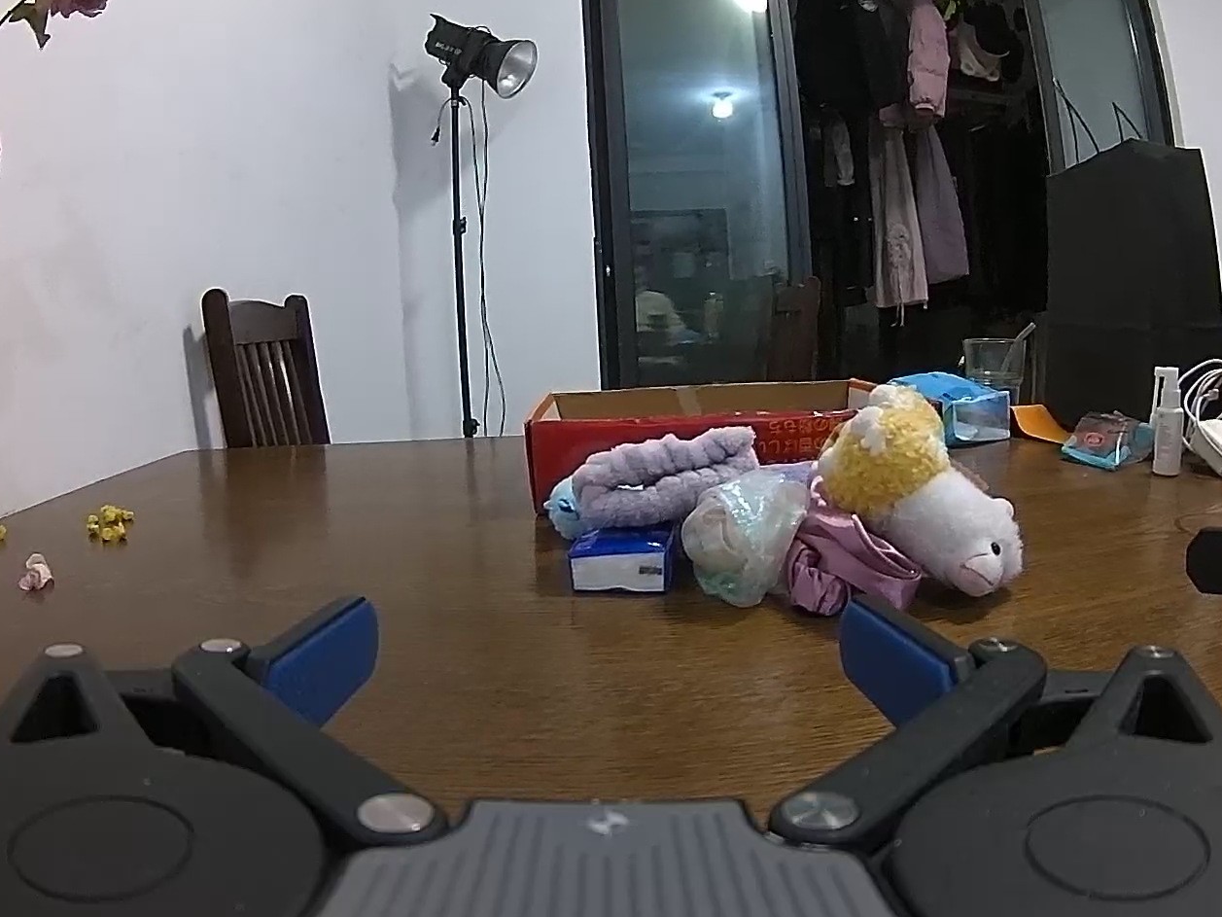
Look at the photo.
Would you mind estimating how wide the iridescent pouch is in meters? Just the number. Answer: 0.052
Which measures more along its longest side: the blue tissue pack or the lilac headband? Answer: lilac headband
Could you estimate how far the blue tissue pack is from the camera in meters? Just the number. Answer: 0.385
Determine the physical width of the blue tissue pack. Measure in meters. Just the number. Answer: 0.035
Taking depth into account, what's the distance between the blue tissue pack @ (x=623, y=559) and the chair @ (x=262, y=379) in meters? Just the number. Answer: 0.992
What gripper opening do I need for the lilac headband in meters? Just the number. Answer: 0.046
Which is at less depth: the chair or the iridescent pouch? Answer: iridescent pouch
Q: distance between the shiny pink scrunchie @ (x=843, y=566) and the lilac headband @ (x=662, y=478) in meters? Just the number. Answer: 0.112
